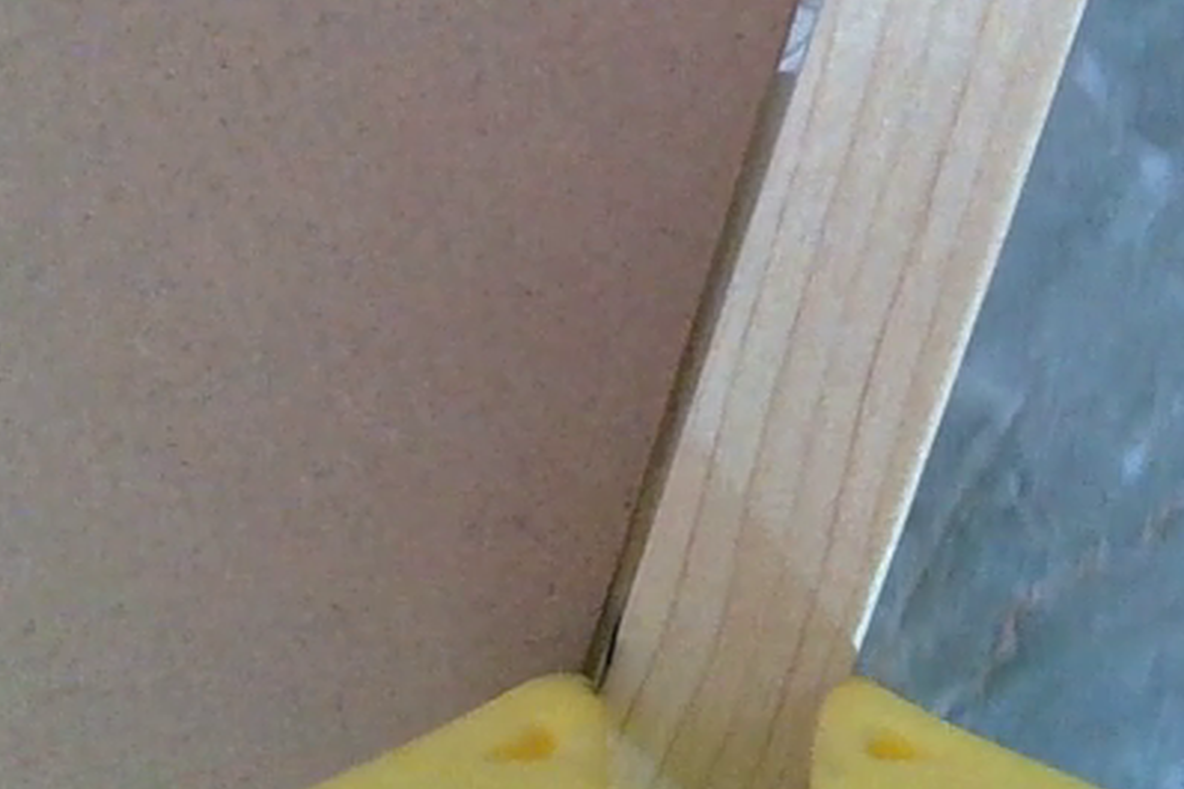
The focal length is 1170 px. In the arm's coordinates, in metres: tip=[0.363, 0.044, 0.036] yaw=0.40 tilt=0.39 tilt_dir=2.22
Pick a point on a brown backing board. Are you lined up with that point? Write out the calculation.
Brown backing board: pixel (236, 212)
Spot straight below the gripper: (726, 708)
Offset right in the picture ≈ -0.048 m
Offset up in the picture ≈ 0.043 m
Picture right, in the arm's axes = (cos(yaw), sin(yaw)) = (cos(0.40), sin(0.40)) = (0.921, 0.389)
Picture up, in the arm's axes = (-sin(yaw), cos(yaw)) = (-0.389, 0.921)
Move = offset right · picture right + offset up · picture up = -0.048 · (0.921, 0.389) + 0.043 · (-0.389, 0.921) = (-0.061, 0.021) m
Target = tip + move = (0.363, 0.044) + (-0.061, 0.021) = (0.302, 0.065) m
Length of the move = √((-0.061)² + 0.021²) = 0.065 m
Lined up (within 0.02 m)? 0.065 ≥ 0.02, so no
